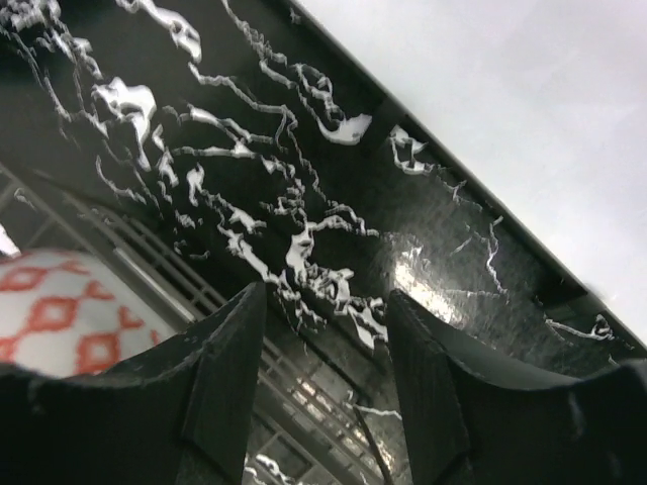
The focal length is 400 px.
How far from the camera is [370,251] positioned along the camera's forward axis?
243mm

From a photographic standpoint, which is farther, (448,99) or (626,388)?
(448,99)

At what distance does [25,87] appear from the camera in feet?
0.810

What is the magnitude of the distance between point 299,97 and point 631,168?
0.560 feet

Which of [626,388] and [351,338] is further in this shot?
[351,338]

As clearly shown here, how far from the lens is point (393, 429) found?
0.254 metres

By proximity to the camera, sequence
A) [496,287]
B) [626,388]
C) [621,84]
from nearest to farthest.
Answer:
[626,388]
[621,84]
[496,287]

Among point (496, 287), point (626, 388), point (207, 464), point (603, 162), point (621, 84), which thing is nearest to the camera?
point (626, 388)

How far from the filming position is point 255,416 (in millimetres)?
260

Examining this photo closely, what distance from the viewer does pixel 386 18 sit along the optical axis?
7.33 inches

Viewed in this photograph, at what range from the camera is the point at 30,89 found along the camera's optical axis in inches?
9.71

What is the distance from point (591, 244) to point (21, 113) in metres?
0.342

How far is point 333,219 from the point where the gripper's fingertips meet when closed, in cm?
10.0

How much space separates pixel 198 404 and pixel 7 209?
264 millimetres

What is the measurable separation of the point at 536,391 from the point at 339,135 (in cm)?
21.2

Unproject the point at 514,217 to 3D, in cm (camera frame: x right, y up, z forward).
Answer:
(10.1, 1.6, 21.3)

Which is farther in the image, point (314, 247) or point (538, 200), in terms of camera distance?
point (314, 247)

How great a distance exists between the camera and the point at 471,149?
0.202 metres

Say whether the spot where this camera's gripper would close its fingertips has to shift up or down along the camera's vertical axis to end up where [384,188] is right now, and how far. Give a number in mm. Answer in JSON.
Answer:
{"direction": "up", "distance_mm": 55}

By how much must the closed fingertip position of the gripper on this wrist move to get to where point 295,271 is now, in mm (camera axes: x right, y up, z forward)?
(-18, 4, 98)

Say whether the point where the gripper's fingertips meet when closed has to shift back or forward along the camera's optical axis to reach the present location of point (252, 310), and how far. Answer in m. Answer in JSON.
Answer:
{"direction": "back", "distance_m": 0.024}

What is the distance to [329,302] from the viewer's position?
248mm

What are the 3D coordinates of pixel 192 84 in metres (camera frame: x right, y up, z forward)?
(-0.082, 0.099, 0.240)

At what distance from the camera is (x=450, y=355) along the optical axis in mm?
84

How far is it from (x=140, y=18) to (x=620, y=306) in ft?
1.049

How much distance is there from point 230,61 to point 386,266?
0.511 ft

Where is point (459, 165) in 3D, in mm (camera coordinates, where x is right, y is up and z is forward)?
(71, 44, 213)
